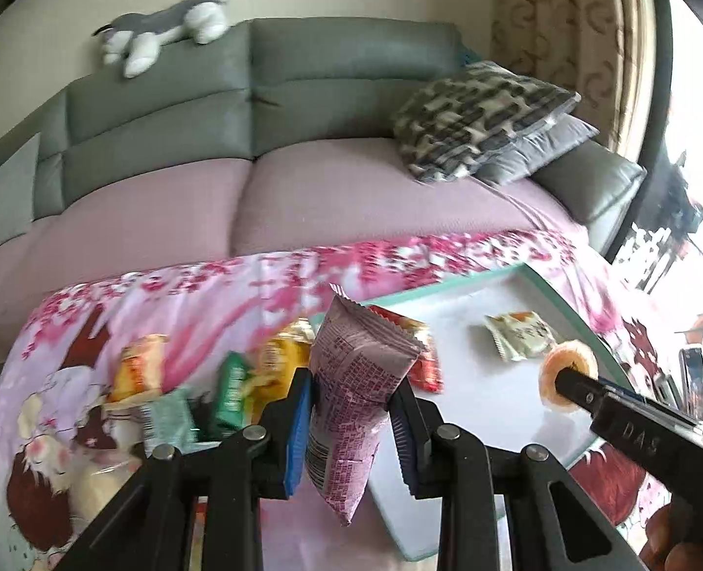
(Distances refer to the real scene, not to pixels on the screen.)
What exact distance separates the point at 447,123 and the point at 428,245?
0.316 metres

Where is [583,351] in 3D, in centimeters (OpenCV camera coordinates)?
(14.5, 3.9, 14.3)

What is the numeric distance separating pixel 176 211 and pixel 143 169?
0.413 metres

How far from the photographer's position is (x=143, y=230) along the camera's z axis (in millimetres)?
487

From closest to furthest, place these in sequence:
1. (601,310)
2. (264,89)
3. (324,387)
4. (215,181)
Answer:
(324,387) < (601,310) < (215,181) < (264,89)

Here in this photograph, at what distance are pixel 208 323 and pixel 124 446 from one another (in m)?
0.167

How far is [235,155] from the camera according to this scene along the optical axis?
32.69 inches

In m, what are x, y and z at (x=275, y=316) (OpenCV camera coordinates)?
(-0.082, 0.034, 0.318)

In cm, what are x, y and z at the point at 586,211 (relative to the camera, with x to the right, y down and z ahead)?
(55.7, -18.3, 53.6)

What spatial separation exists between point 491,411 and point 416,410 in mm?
196

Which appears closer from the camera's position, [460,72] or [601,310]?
[601,310]

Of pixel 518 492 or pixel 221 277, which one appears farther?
pixel 221 277

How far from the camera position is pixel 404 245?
42.3 centimetres

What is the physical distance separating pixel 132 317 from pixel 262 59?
922 millimetres

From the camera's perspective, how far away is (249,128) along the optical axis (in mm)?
820

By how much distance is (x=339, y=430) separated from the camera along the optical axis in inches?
4.26

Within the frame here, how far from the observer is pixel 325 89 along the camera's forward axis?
80.1 cm

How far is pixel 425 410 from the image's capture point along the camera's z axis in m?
0.088

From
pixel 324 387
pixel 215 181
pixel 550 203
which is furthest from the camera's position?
pixel 215 181

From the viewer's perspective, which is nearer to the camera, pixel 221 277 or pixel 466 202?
pixel 221 277

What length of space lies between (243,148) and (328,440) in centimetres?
93.7

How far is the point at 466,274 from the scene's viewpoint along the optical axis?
1.241ft

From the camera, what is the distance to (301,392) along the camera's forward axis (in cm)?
9.7
